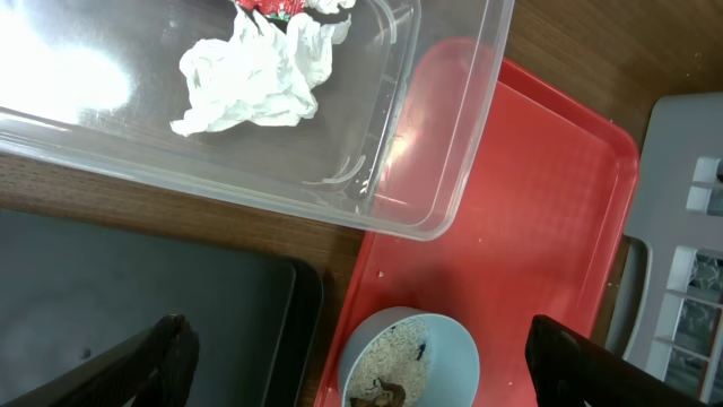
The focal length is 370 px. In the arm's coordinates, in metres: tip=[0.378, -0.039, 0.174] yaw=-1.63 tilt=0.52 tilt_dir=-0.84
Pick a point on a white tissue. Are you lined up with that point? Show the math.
White tissue: pixel (252, 74)
Where the gripper would land: (265, 228)
Offset right in the picture ≈ -0.012 m
Offset up in the picture ≈ 0.098 m
Picture right, in the arm's axes = (cos(yaw), sin(yaw)) = (cos(-1.63), sin(-1.63)) = (-0.059, -0.998)
Picture up, in the arm's axes = (-sin(yaw), cos(yaw)) = (0.998, -0.059)
Move = offset right · picture right + offset up · picture up = -0.012 · (-0.059, -0.998) + 0.098 · (0.998, -0.059) = (0.099, 0.006) m
Target = tip + move = (0.378, -0.039) + (0.099, 0.006) = (0.477, -0.033) m
Distance to move = √(0.099² + 0.006²) = 0.099 m
Lined up (within 0.02 m)? 0.099 ≥ 0.02, so no
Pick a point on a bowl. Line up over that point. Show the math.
Bowl: pixel (453, 379)
Where the gripper would land: (265, 228)
Offset right in the picture ≈ 0.154 m
Offset up in the picture ≈ -0.136 m
Picture right, in the arm's axes = (cos(yaw), sin(yaw)) = (cos(-1.63), sin(-1.63)) = (-0.059, -0.998)
Picture up, in the arm's axes = (-sin(yaw), cos(yaw)) = (0.998, -0.059)
Move = offset right · picture right + offset up · picture up = 0.154 · (-0.059, -0.998) + (-0.136) · (0.998, -0.059) = (-0.145, -0.146) m
Target = tip + move = (0.378, -0.039) + (-0.145, -0.146) = (0.233, -0.185) m
Distance to move = √((-0.145)² + (-0.146)²) = 0.206 m
Already lined up (within 0.02 m)? 0.206 ≥ 0.02, so no
